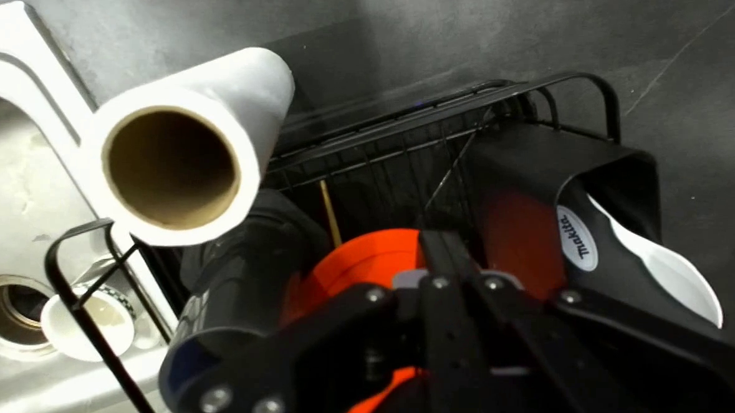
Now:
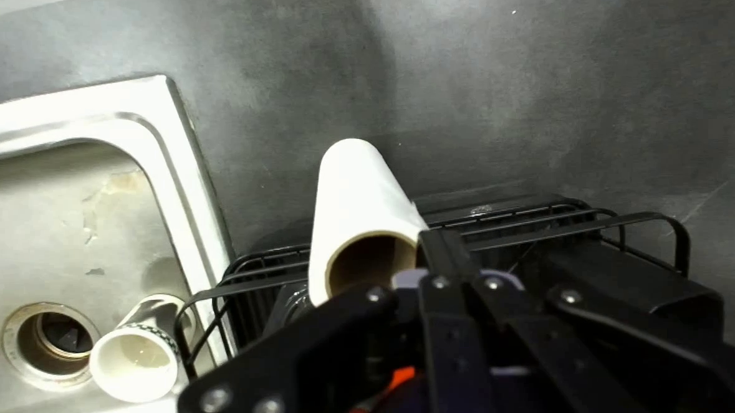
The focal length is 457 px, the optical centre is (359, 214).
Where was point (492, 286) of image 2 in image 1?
on the gripper
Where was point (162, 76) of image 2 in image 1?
[18, 3]
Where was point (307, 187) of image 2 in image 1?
hidden
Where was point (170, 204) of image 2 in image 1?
[66, 150]
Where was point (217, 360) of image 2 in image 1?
[161, 312]
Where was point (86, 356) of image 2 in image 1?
hidden
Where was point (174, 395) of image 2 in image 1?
[149, 351]
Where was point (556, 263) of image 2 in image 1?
[481, 154]
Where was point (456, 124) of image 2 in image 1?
[365, 14]
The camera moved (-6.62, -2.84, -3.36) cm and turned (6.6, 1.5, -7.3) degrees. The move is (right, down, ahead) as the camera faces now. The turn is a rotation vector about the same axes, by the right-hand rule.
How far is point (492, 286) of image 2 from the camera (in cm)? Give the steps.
Same point in image 1: it moves with the camera, so can't triangulate
Estimated depth: about 12.5 cm
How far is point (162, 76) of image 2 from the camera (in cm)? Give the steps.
Same point in image 1: (18, 3)
Lens distortion: small
With the camera's turn undone = (18, 3) rotated by (-6.6, -1.5, 7.3) degrees = (42, 20)
Parallax in x = 42 - 162 = -120 px
Pixels from centre = 42 - 359 = -317 px
Depth = (focal length * move right - pixels from centre * move ahead) / parallax = (457 * (-6.62) - (-317) * (-3.36)) / (-120) = (-3025.34 - 1065.12) / (-120) = -4090.46 / (-120) = 34.1 cm
